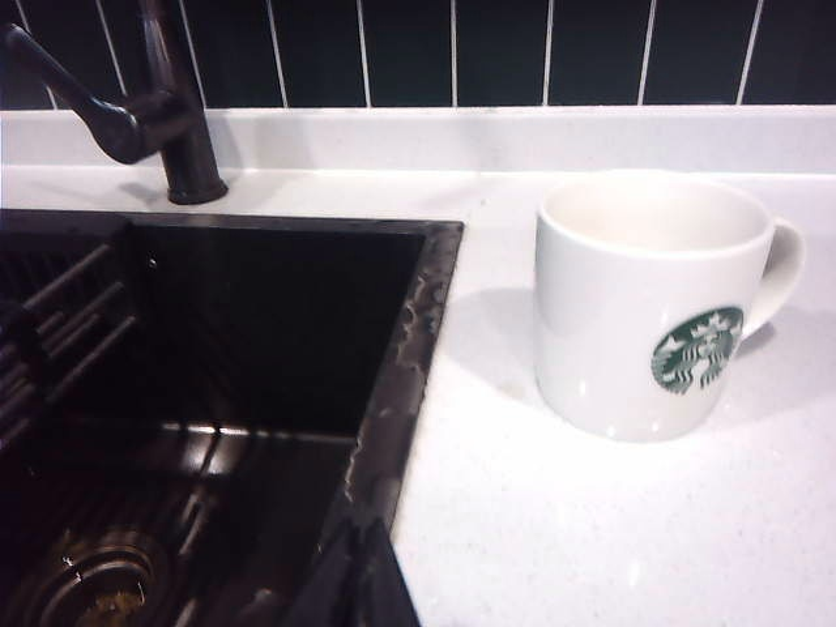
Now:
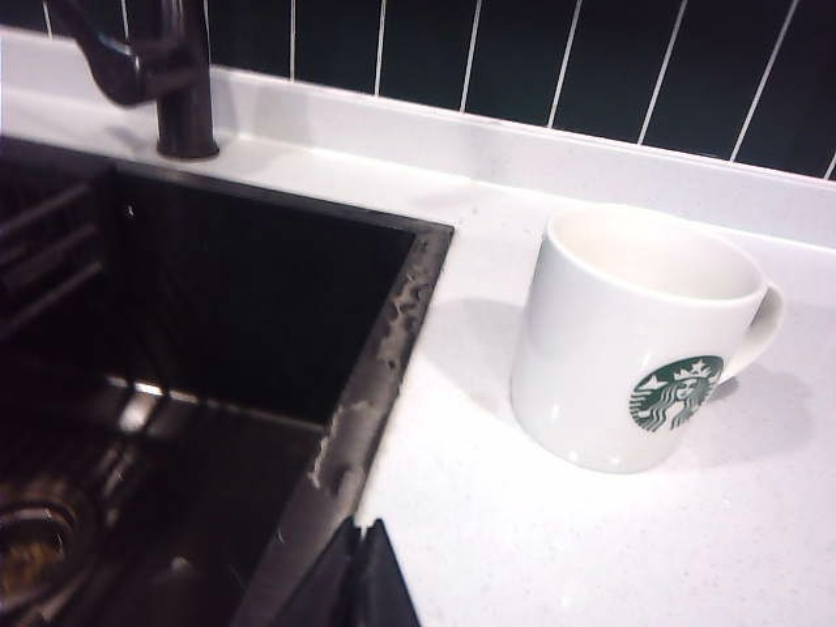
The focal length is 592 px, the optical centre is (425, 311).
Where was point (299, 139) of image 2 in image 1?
[302, 163]
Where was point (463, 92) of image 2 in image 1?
[452, 88]
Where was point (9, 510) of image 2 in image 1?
[89, 565]
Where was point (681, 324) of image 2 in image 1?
[688, 280]
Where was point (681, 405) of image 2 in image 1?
[706, 362]
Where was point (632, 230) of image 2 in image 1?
[632, 193]
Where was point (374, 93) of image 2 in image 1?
[366, 106]
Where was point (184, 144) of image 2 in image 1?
[193, 188]
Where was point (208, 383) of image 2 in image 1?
[255, 415]
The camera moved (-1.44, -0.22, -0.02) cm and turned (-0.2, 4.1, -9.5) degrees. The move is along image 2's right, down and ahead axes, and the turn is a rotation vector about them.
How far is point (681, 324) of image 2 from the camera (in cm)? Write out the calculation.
In image 1: (688, 280)
Lens distortion: small
Corrected for the turn = (688, 280) rotated by (0.2, -4.1, 9.5) degrees = (641, 318)
Parallax in x = 641 - 681 = -40 px
Pixels from centre = 641 - 425 = 216 px
Depth = (focal length * move right - pixels from centre * move ahead) / parallax = (592 * (-1.44) - 216 * (-0.02)) / (-40) = (-852.48 - (-4.32)) / (-40) = -848.16 / (-40) = 21.2 cm
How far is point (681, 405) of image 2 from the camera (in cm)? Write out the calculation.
In image 1: (706, 362)
Lens distortion: small
Corrected for the turn = (706, 362) rotated by (0.2, -4.1, 9.5) degrees = (644, 399)
Parallax in x = 644 - 681 = -37 px
Pixels from centre = 644 - 425 = 219 px
Depth = (focal length * move right - pixels from centre * move ahead) / parallax = (592 * (-1.44) - 219 * (-0.02)) / (-37) = (-852.48 - (-4.38)) / (-37) = -848.1 / (-37) = 22.9 cm
